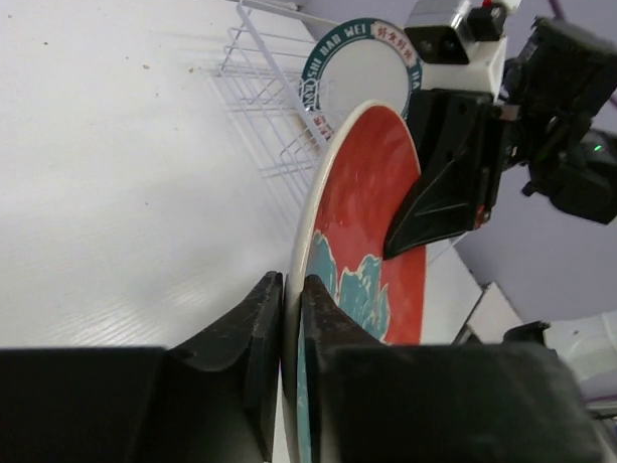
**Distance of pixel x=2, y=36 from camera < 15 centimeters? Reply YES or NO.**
NO

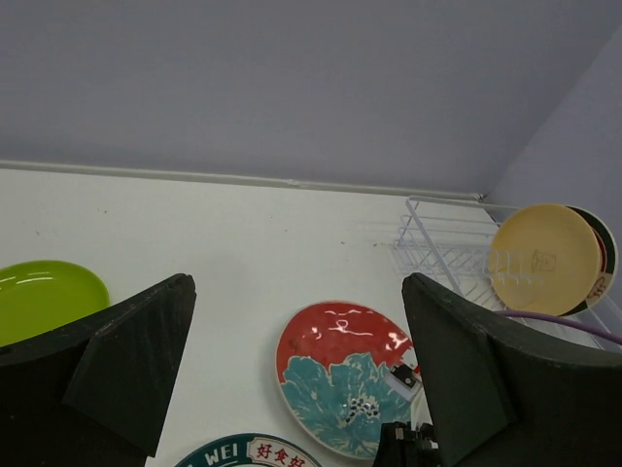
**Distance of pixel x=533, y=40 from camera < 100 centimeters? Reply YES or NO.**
YES

